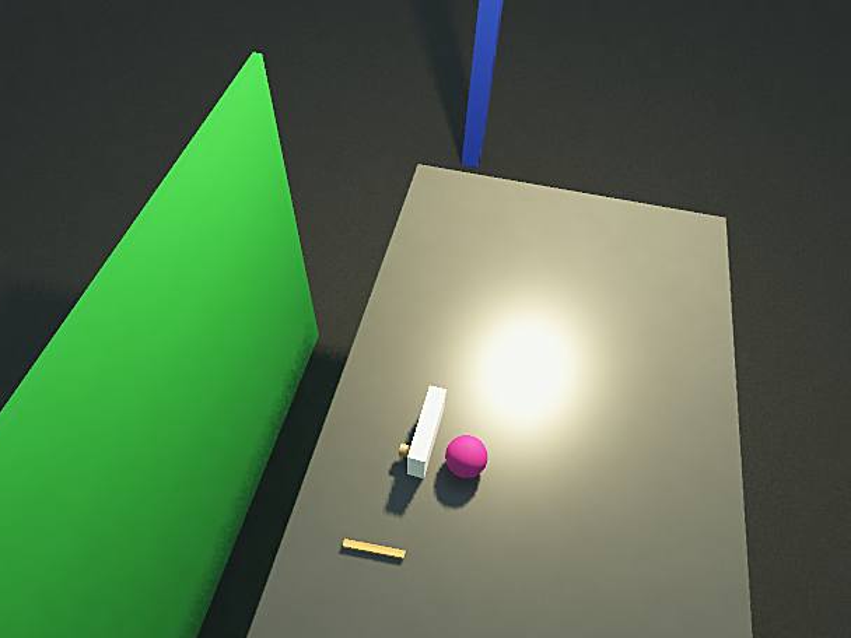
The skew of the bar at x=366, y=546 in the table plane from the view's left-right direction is 9 degrees.
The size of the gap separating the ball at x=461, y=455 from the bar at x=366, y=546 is 13.7cm.
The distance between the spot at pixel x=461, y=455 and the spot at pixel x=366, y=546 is 19.6cm.
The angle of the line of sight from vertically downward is 36 degrees.
